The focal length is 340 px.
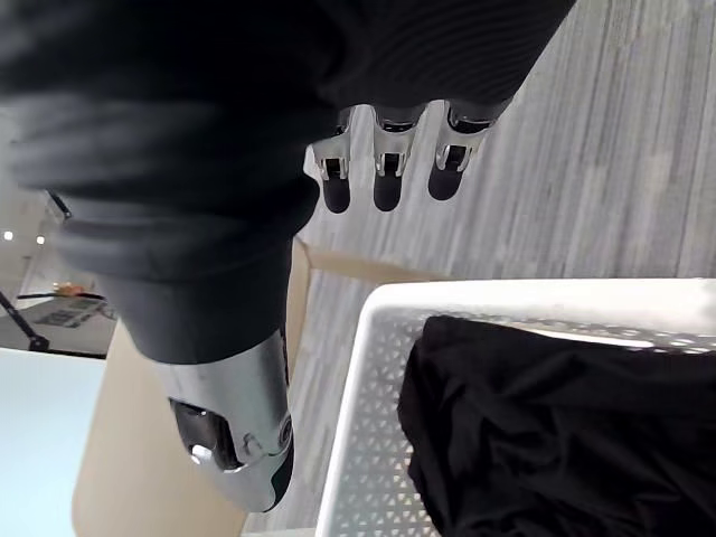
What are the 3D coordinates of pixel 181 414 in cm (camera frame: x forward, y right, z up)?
(6.7, -3.3, -2.7)

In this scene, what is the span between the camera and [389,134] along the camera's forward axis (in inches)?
5.55

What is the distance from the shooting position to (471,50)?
0.206 ft

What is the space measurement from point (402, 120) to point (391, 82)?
6.5cm

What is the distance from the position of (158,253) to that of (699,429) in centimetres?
24.9

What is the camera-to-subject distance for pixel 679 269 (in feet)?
1.498

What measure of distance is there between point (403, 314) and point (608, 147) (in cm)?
52.0

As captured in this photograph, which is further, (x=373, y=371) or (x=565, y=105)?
(x=565, y=105)

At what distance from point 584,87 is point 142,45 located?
2.565ft

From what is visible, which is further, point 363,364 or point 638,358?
point 363,364

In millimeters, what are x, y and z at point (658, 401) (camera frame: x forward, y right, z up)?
(172, 161, -63)

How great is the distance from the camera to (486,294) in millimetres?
231

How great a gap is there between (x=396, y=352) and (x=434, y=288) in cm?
7.5

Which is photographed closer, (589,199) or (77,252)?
(77,252)

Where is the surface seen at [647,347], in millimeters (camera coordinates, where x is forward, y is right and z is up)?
(177, 158, -36)

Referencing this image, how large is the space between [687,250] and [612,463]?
1.433 feet

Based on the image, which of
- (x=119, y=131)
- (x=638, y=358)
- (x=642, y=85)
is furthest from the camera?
(x=642, y=85)

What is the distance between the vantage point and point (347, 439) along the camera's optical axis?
28.1 centimetres

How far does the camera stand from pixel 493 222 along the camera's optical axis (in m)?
0.685

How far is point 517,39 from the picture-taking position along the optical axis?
0.063m

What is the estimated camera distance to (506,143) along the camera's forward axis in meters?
0.695

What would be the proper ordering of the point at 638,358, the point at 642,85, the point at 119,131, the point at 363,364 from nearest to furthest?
the point at 119,131
the point at 638,358
the point at 363,364
the point at 642,85

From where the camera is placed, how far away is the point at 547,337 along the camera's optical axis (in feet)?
0.706
